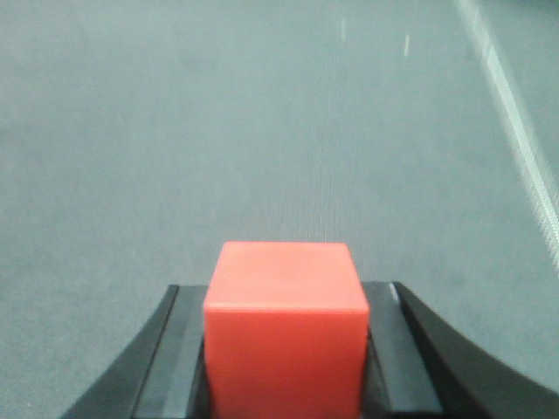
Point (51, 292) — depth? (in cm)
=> Point (51, 292) sits about 35.2 cm away.
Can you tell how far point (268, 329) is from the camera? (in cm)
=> Looks like 8.6 cm.
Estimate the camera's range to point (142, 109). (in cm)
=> Estimated at 52.3 cm.
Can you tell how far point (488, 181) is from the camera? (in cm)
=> About 44.9 cm.
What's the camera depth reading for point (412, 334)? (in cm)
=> I'd say 9.1 cm.
